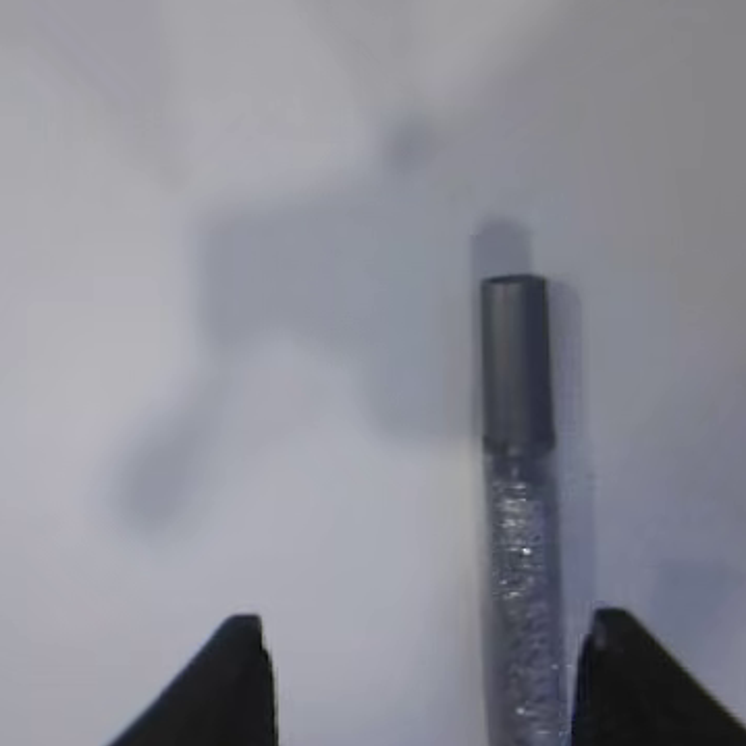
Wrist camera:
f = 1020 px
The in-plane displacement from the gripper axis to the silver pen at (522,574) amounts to 2.1 centimetres to the right and 3.2 centimetres down.
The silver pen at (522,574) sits 7.6 centimetres from the gripper's fingertips.
